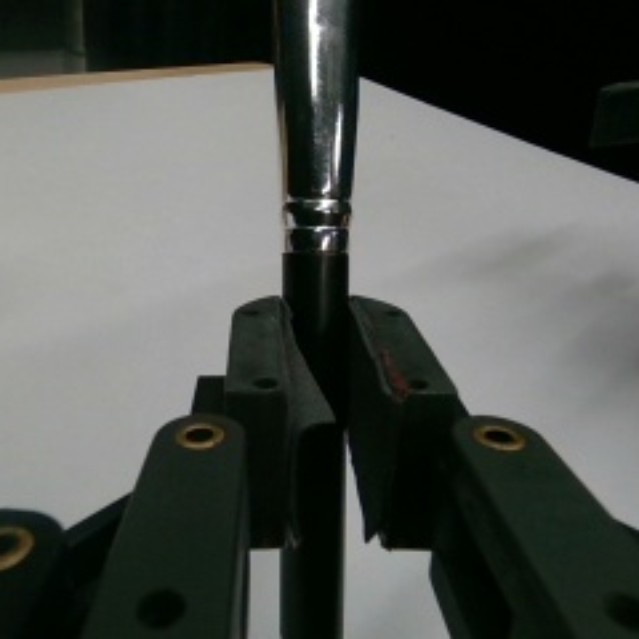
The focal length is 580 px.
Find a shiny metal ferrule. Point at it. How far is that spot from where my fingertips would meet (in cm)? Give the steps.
Where the fingertips would meet: at (308, 358), depth: about 11.4 cm
Shiny metal ferrule: at (315, 62), depth: about 8.5 cm
Forward = object depth - fingertip depth = 8.5 - 11.4 = -2.9 cm
Right of the fingertips: about -0.1 cm
Down from the fingertips: about -4.6 cm
Total distance = sqrt(forward^2 + right^2 + down^2) = sqrt((-2.9)^2 + (-0.1)^2 + (-4.6)^2) = 5.4 cm
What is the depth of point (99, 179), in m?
0.31
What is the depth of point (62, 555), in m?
0.06
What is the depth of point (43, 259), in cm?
24.2
